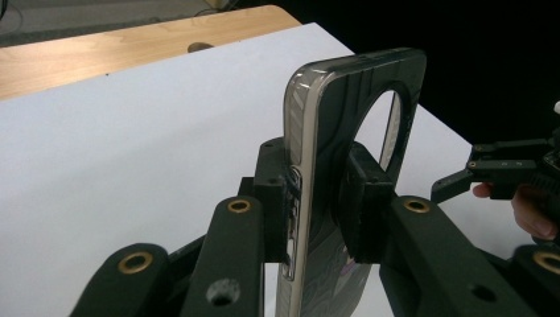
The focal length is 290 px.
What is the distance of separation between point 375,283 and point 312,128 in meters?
0.246

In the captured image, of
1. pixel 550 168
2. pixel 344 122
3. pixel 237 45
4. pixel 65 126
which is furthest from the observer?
pixel 237 45

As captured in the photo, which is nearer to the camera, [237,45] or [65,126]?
[65,126]

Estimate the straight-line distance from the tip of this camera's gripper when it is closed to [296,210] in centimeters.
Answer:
2.8

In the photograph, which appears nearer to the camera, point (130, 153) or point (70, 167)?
point (70, 167)

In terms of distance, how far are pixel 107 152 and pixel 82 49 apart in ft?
0.611

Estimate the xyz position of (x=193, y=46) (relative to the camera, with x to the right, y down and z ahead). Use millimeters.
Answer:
(-131, -169, 433)

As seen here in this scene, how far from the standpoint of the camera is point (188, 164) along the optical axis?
28.6 centimetres

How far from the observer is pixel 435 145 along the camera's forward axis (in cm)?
43.2

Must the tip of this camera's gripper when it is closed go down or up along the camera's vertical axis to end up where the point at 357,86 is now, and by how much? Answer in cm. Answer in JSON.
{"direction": "up", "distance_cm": 2.2}

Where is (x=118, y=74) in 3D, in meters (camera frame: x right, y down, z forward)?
(-0.186, -0.096, 0.327)

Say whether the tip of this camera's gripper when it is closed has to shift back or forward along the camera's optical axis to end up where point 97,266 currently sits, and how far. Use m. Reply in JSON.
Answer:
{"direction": "forward", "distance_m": 0.099}

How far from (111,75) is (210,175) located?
0.550 feet

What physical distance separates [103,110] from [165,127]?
6.3 centimetres

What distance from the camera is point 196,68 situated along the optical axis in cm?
37.5

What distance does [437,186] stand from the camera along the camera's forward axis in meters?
0.251

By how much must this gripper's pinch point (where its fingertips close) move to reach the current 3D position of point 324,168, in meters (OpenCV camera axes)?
(0.003, 0.001, -0.027)

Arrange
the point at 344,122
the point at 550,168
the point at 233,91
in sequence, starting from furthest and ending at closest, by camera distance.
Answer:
the point at 233,91, the point at 550,168, the point at 344,122

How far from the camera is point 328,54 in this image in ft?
1.643

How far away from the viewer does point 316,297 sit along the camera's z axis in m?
0.106

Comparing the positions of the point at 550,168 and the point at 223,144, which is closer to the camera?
the point at 550,168

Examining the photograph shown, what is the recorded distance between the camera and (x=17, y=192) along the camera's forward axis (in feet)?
0.734

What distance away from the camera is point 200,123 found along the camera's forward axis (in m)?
0.322

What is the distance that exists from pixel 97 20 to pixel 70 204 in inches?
61.47

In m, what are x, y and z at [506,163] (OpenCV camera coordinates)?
(0.196, 0.004, 0.246)

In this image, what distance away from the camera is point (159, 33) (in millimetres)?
428

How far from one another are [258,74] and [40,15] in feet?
4.903
